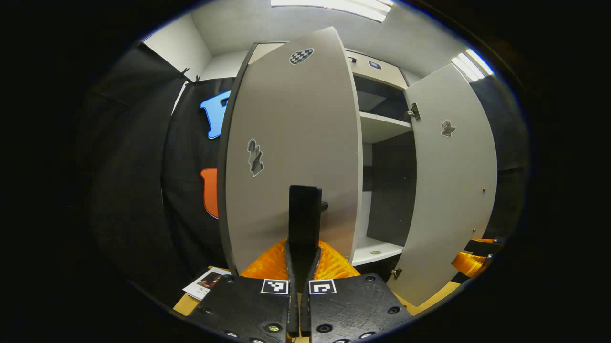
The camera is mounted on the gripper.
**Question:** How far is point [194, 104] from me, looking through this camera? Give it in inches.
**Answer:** Approximately 23.7 in.

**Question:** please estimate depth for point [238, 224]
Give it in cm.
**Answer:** Approximately 21.9 cm.

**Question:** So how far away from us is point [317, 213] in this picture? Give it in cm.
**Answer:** Approximately 11.1 cm.

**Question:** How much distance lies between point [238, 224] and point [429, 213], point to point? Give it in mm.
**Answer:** Approximately 389 mm.

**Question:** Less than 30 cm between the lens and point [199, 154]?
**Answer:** No.

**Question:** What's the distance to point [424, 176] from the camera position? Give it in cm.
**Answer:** Approximately 27.7 cm.

